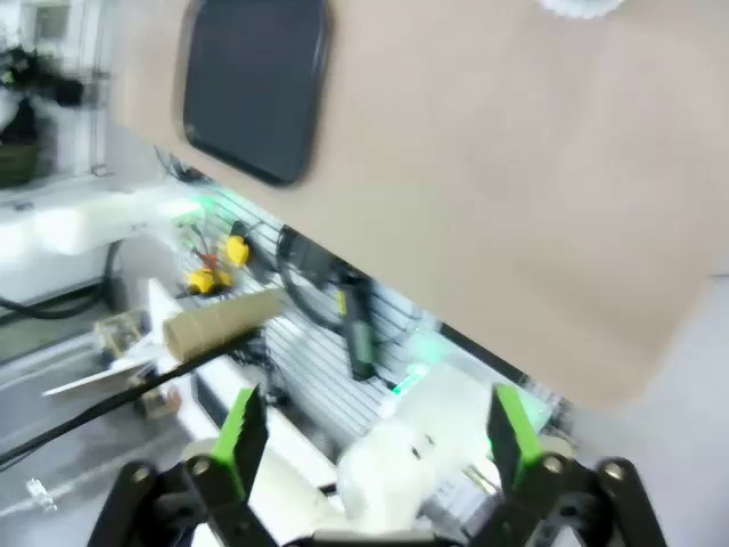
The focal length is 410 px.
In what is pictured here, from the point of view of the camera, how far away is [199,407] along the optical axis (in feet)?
4.069

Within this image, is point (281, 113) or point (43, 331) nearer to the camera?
point (281, 113)

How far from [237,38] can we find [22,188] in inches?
151.80

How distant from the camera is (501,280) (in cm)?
37.0

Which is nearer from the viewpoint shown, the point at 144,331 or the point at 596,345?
the point at 596,345

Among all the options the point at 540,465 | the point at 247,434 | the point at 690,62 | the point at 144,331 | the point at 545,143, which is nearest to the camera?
the point at 540,465

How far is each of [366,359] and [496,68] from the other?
0.507 meters

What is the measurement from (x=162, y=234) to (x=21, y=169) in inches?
126.27

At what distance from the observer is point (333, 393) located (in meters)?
0.850

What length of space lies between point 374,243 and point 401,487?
0.926 ft

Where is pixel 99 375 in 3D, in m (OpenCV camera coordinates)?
(-0.661, 0.223, 0.859)

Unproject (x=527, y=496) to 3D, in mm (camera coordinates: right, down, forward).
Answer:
(37, 49, 82)

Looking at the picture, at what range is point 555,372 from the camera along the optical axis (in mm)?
357

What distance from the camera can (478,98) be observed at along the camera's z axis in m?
0.329

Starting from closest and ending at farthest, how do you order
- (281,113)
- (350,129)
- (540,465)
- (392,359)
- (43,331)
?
(540,465), (350,129), (281,113), (392,359), (43,331)

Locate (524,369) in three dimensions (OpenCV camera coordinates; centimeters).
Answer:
(15.5, 8.3, 38.0)

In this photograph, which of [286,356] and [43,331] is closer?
[286,356]

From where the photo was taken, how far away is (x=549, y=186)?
0.315 metres

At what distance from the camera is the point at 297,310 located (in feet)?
2.739

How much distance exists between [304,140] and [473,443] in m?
0.454

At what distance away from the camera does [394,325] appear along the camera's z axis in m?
0.678

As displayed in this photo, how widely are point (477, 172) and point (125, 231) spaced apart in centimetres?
80.8

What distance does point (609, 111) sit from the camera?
0.262 m
